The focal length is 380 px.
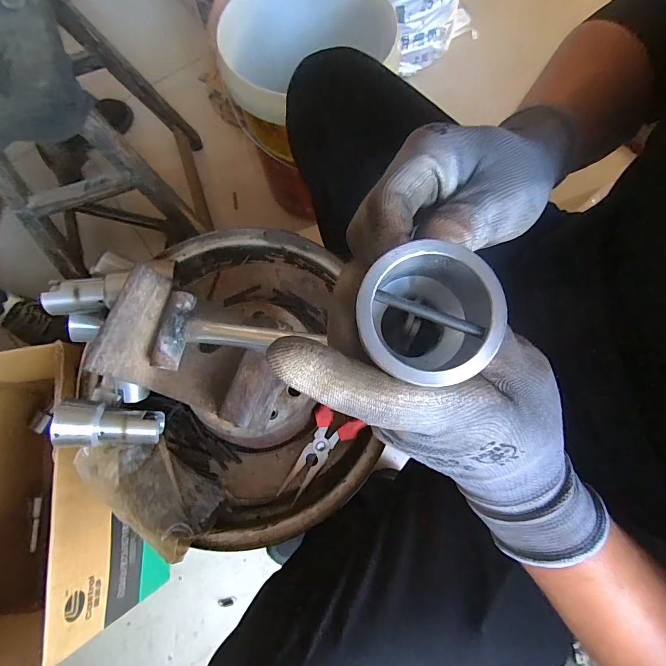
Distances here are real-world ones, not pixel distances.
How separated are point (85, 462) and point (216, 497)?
143 mm

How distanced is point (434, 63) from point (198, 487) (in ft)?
3.71

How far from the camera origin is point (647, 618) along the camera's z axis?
0.19 meters

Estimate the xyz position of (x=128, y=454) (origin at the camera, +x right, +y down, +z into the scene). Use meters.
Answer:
(-0.215, 0.128, 0.395)

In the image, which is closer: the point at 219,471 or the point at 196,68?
the point at 219,471

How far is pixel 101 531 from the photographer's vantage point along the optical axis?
518 mm

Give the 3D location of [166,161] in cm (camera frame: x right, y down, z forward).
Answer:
(-40.5, -41.8, 91.5)

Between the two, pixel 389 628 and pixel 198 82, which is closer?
pixel 389 628

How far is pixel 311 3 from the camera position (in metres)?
0.65

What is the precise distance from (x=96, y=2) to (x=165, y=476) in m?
1.41

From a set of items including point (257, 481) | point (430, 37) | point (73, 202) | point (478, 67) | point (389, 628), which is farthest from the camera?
point (478, 67)

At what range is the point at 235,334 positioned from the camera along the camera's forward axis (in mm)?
329

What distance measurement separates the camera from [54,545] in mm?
457

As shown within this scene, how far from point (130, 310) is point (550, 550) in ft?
1.16

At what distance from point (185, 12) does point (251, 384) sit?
4.120 feet

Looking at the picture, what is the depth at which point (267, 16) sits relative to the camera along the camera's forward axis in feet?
2.13

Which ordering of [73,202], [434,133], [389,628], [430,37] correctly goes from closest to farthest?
[434,133]
[389,628]
[73,202]
[430,37]

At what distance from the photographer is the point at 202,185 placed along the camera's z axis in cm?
89.3

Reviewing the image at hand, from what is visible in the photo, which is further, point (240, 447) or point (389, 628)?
point (240, 447)

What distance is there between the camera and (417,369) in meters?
0.12

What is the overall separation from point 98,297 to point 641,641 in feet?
1.54

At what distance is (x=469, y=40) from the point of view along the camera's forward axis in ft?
3.33

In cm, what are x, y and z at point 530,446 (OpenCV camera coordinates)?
(8.4, 4.8, 16.0)
